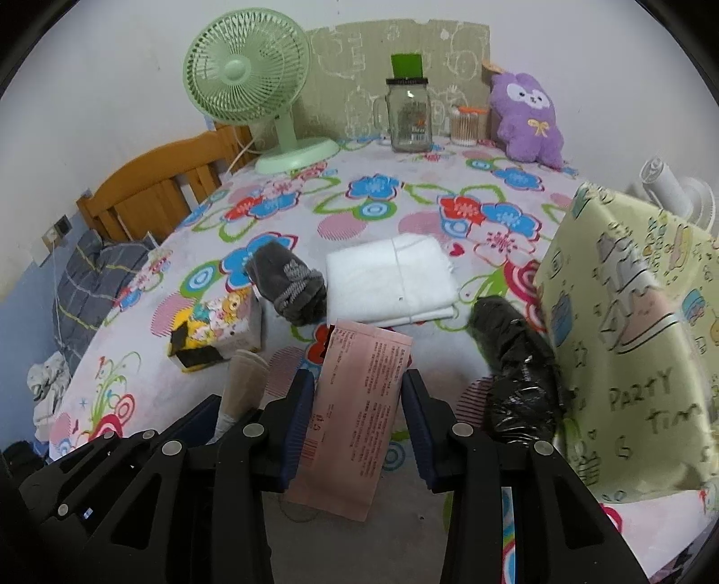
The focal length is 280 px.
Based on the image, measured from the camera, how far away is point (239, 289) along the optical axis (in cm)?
24.0

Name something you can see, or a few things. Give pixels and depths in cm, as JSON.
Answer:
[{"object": "pink packet", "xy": [357, 391], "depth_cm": 12.0}]

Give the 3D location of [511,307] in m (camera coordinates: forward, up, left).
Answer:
(0.144, 0.000, -0.090)

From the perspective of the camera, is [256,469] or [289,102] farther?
[289,102]

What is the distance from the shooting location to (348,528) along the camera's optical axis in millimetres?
107

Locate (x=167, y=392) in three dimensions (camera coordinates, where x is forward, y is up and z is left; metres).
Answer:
(0.174, -0.066, 0.150)

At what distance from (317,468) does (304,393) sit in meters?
0.04

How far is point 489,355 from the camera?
162mm

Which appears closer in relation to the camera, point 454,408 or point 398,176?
point 454,408

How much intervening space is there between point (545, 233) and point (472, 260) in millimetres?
108

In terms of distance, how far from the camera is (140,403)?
16.7 centimetres

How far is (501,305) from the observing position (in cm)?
14.7

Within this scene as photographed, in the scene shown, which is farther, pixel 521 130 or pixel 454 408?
pixel 521 130

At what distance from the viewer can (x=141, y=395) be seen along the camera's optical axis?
0.567 ft

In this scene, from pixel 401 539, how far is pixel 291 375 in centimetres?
12.0

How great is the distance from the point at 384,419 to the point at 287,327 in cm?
11.3

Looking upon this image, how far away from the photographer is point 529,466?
60mm

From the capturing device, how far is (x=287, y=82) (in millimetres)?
304
